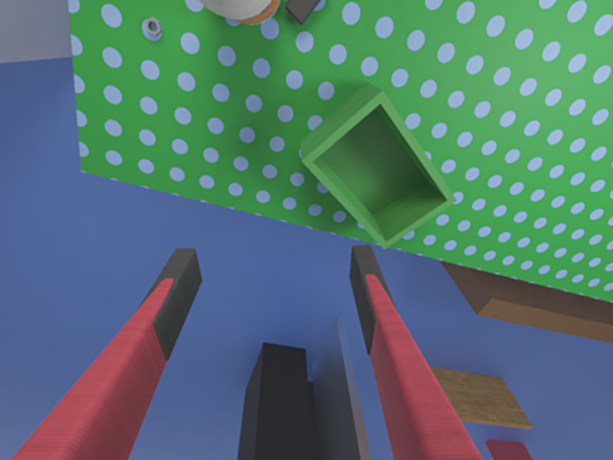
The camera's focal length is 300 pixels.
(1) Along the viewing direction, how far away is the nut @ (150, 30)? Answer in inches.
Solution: Around 11.6 inches.
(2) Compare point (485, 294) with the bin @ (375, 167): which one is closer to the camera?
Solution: Looks like the bin @ (375, 167).
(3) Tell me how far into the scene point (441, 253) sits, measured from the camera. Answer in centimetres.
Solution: Roughly 47.3 centimetres from the viewpoint.
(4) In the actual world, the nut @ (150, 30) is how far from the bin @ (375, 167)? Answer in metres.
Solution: About 0.284 metres.
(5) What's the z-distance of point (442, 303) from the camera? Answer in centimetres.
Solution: About 158.9 centimetres.
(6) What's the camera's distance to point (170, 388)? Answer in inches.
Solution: Point (170, 388) sits about 74.0 inches away.
